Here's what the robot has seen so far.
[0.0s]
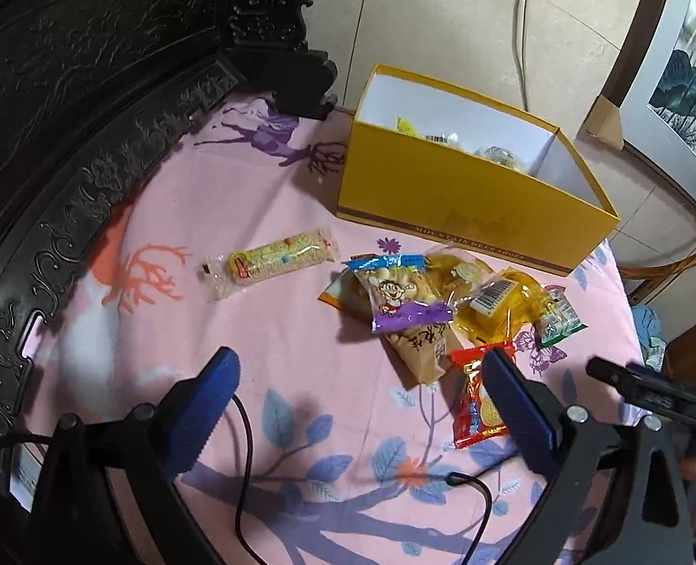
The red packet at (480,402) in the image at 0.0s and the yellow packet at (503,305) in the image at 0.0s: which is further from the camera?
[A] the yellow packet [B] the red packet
[A] the yellow packet
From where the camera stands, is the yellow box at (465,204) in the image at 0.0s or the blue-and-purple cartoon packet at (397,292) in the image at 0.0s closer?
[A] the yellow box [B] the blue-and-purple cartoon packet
[B] the blue-and-purple cartoon packet
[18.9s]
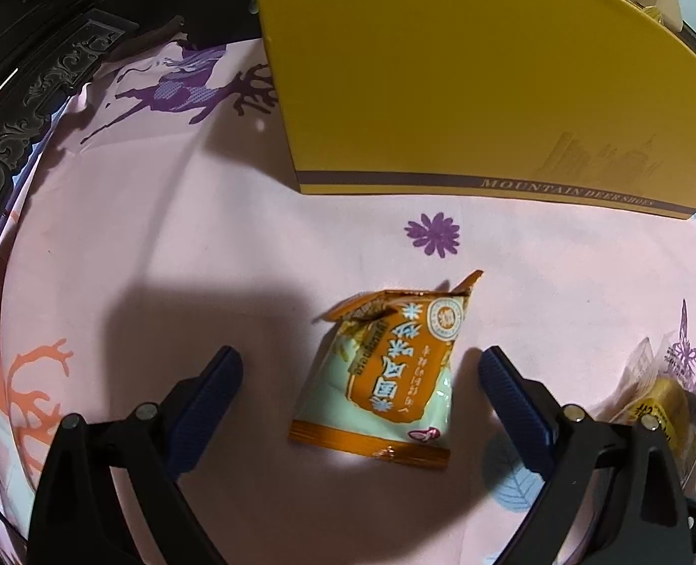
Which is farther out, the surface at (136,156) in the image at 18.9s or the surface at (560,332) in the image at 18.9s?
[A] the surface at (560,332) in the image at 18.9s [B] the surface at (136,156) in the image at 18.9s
[B] the surface at (136,156) in the image at 18.9s
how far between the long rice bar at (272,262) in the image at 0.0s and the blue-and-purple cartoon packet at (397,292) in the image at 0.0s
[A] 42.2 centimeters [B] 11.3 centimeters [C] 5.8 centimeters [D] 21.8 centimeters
[B] 11.3 centimeters
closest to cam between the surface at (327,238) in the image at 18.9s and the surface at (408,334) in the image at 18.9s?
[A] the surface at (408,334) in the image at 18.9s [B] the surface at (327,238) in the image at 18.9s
[A] the surface at (408,334) in the image at 18.9s
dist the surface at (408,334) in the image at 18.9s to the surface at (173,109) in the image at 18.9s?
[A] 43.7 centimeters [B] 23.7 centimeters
[B] 23.7 centimeters
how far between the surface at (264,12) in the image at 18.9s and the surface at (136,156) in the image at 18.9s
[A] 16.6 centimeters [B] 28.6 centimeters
[A] 16.6 centimeters
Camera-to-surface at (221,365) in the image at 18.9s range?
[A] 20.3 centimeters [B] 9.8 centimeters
[B] 9.8 centimeters
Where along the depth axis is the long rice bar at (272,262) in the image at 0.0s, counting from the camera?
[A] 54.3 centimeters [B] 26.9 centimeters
[B] 26.9 centimeters
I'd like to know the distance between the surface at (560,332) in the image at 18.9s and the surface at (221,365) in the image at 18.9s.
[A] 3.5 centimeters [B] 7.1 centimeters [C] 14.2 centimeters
[C] 14.2 centimeters
